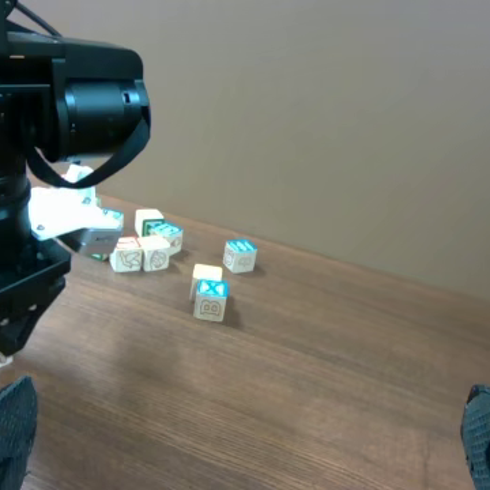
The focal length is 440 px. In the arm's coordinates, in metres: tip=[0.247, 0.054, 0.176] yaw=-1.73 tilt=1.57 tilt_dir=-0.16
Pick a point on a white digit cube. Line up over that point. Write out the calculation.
White digit cube: at (241, 251)
Going straight down, the gripper lands: below the picture
Error right in the picture ≈ 0.016 m
Error up in the picture ≈ 0.418 m
Picture right, in the arm's axes = (cos(yaw), sin(yaw)) = (cos(-1.73), sin(-1.73)) = (-0.159, -0.987)
Picture up, in the arm's axes = (-sin(yaw), cos(yaw)) = (0.987, -0.159)
Move = error right × picture right + error up × picture up = 0.016 × (-0.159, -0.987) + 0.418 × (0.987, -0.159) = (0.410, -0.082) m
New position = tip + move = (0.247, 0.054) + (0.410, -0.082) = (0.657, -0.028) m
Length of the move = √(0.410² + (-0.082)²) = 0.418 m
Lined up before the move (within 0.02 m)? 0.418 ≥ 0.02, so no
